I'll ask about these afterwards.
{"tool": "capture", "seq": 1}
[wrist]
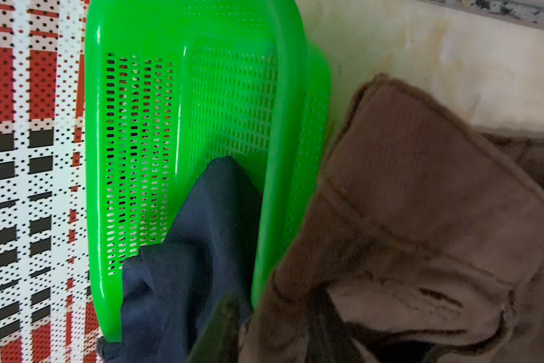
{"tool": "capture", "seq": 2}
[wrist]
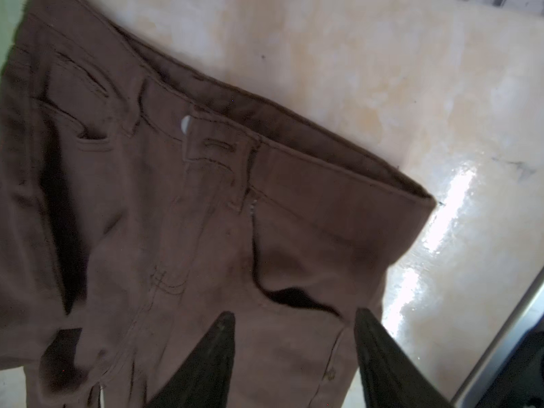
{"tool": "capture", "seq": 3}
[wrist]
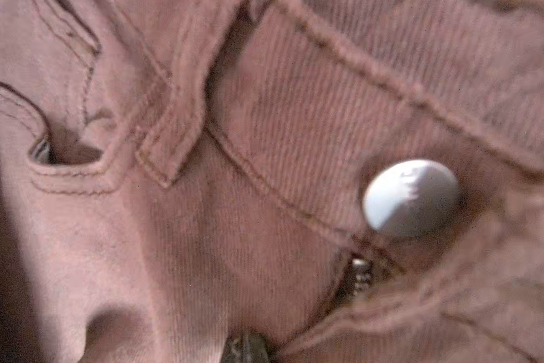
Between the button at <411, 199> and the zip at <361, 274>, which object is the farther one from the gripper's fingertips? button
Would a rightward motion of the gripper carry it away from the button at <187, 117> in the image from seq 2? yes
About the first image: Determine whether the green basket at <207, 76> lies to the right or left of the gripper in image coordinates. left
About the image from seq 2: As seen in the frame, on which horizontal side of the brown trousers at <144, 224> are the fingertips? right
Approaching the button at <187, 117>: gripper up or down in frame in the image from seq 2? up
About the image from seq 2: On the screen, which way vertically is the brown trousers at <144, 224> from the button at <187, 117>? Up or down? down
